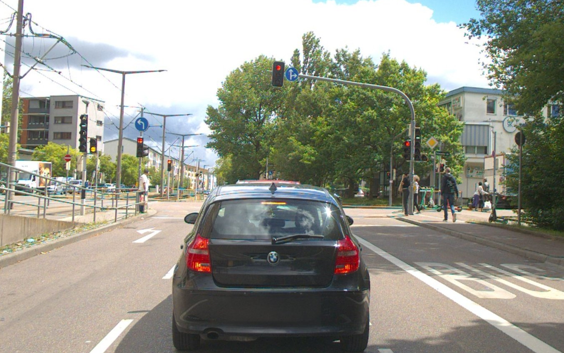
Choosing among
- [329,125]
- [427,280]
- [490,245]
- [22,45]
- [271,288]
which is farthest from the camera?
[329,125]

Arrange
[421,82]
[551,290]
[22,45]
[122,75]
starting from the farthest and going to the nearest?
1. [421,82]
2. [122,75]
3. [22,45]
4. [551,290]

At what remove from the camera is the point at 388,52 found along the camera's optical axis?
71.6m

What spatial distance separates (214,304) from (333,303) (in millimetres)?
940

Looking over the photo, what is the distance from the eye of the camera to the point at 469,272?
1139 cm

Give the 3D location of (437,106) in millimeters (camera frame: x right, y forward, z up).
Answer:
(14157, 61003, 6019)

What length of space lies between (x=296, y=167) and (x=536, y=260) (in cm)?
5466

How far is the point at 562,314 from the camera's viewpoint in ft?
25.5

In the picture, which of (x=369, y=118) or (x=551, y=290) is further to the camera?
(x=369, y=118)

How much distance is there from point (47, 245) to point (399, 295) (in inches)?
300

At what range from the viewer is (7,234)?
12573 mm

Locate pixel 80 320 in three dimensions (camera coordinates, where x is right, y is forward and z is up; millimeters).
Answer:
(-2128, 7119, -1450)

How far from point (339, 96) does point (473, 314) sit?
5379cm

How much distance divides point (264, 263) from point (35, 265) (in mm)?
7188

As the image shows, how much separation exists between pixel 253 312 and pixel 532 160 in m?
19.6

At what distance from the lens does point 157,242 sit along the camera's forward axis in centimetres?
1553

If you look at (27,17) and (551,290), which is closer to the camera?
(551,290)

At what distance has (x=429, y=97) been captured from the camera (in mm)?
58803

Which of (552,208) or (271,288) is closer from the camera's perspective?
(271,288)

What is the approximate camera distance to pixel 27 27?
2900 centimetres

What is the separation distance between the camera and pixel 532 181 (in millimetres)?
22468

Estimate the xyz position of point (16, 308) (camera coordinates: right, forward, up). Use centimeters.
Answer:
(-304, 771, -143)

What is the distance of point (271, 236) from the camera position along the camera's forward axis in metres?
5.27
